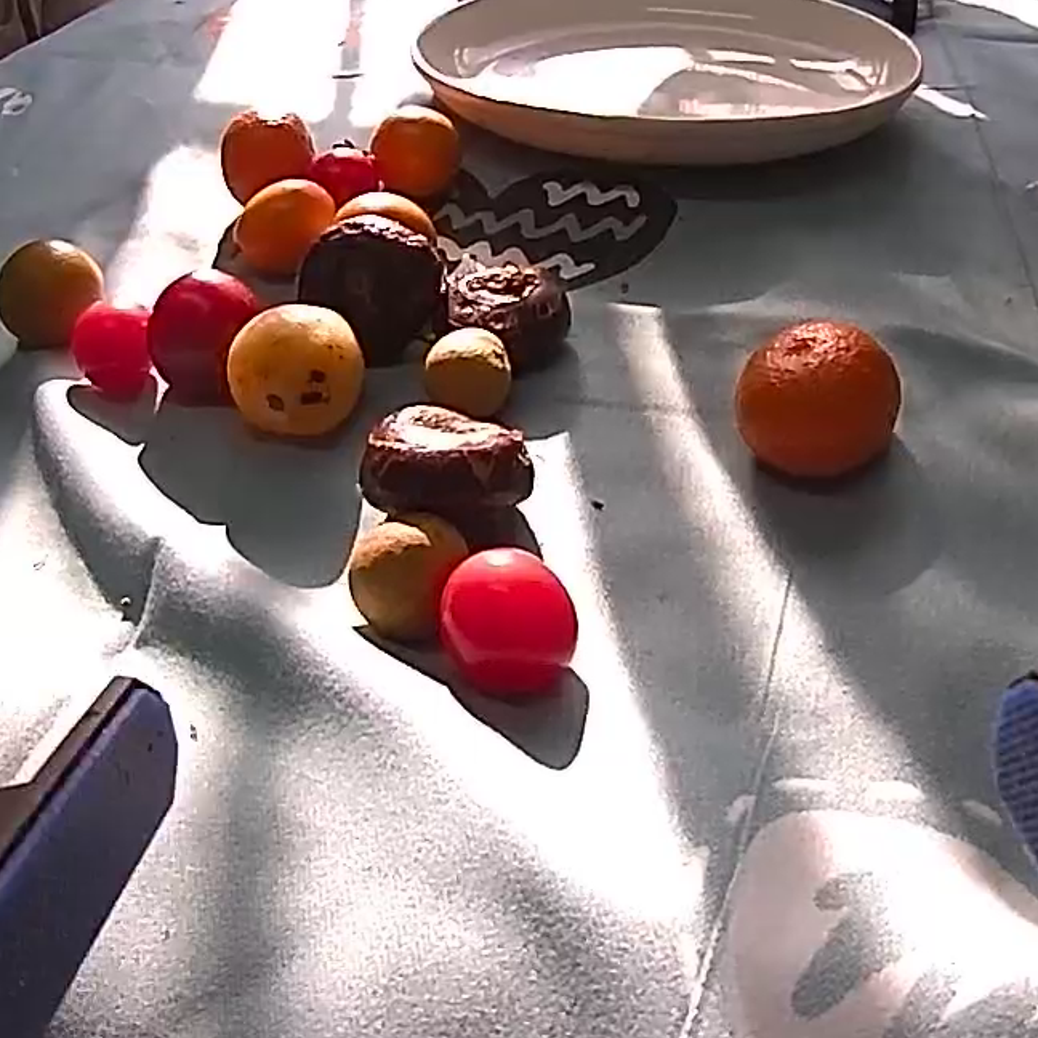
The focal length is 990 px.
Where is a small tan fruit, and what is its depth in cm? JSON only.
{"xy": [402, 559], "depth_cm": 21.4}
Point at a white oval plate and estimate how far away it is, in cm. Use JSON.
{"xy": [588, 68], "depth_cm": 51.7}
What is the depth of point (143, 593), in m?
0.22
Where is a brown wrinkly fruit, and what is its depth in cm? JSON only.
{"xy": [428, 458], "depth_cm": 22.8}
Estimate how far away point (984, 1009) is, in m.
0.13
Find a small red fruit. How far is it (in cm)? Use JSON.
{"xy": [197, 314], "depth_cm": 28.4}
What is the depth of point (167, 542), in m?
0.22
